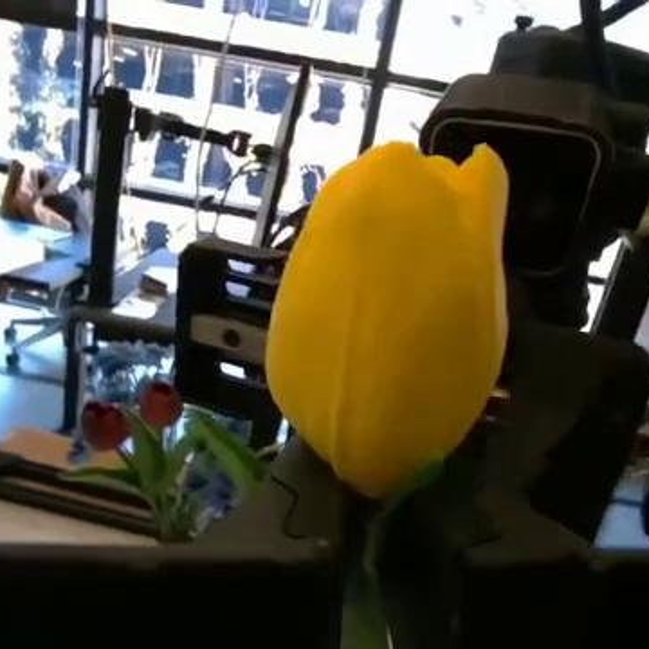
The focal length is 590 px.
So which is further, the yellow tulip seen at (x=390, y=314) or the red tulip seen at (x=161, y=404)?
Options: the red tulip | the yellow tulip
the red tulip
